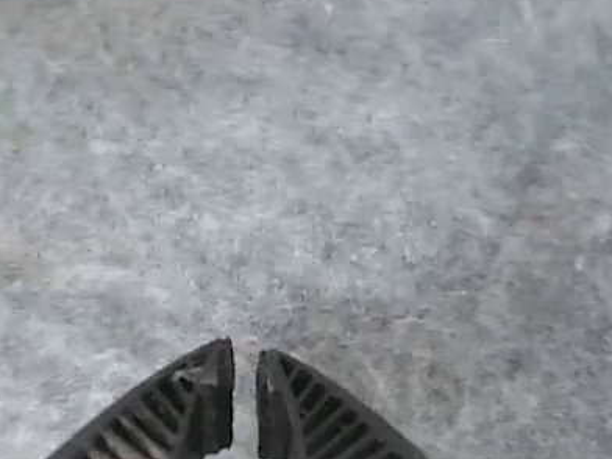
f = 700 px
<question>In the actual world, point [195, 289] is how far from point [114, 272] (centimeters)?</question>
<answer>~1.8 cm</answer>
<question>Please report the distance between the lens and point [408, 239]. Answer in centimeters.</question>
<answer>~16.1 cm</answer>
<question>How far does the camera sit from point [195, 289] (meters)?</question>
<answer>~0.156 m</answer>
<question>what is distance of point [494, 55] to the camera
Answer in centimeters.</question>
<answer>~17.2 cm</answer>
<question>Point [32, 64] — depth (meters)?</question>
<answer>~0.166 m</answer>
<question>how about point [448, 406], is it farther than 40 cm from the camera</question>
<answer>No</answer>
